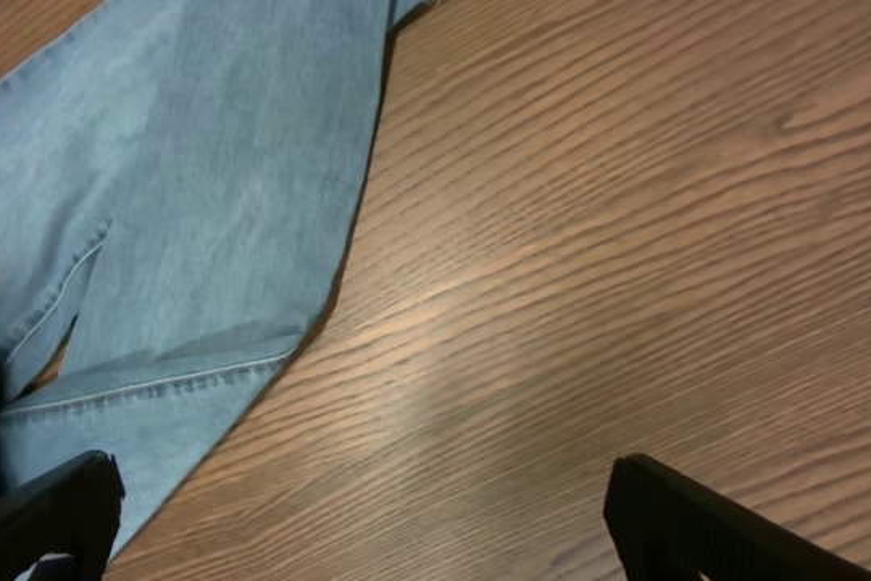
Tell me the distance from the viewpoint to the jeans at column 121, row 204. Use inches. 14.9 inches or so.
What lateral offset do the fingertips have to make up to be aligned with the jeans at column 121, row 204 (inches)? Just about 7.0 inches to the left.
